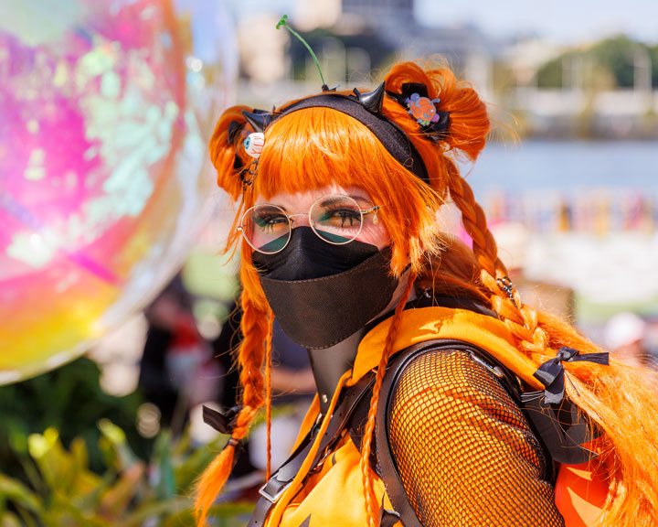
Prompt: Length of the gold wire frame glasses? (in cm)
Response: 13.5 cm

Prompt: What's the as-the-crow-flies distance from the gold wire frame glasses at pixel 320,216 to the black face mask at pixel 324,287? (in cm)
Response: 6.9 cm

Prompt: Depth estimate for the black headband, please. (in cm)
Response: 102.0 cm

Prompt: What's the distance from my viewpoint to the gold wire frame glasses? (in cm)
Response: 102.3 cm

